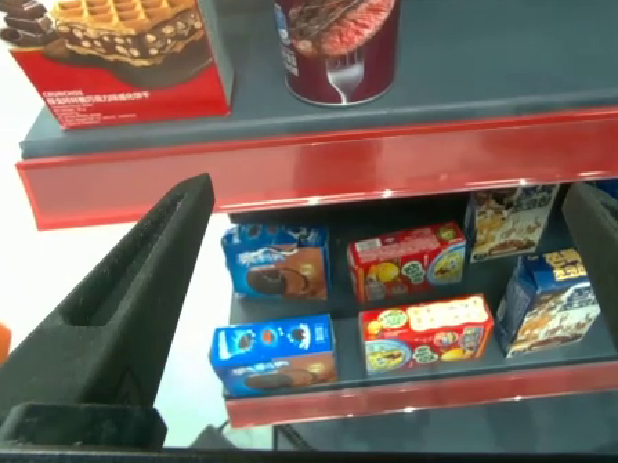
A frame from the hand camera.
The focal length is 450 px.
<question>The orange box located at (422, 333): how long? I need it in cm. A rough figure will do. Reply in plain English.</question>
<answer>Looks like 14 cm.</answer>
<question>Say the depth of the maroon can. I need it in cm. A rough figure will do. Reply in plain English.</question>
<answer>Estimated at 21 cm.</answer>
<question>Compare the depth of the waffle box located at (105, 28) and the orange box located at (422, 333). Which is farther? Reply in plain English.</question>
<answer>It's the orange box.</answer>
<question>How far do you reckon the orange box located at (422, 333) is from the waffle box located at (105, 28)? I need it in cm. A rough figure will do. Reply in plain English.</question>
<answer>Close to 39 cm.</answer>
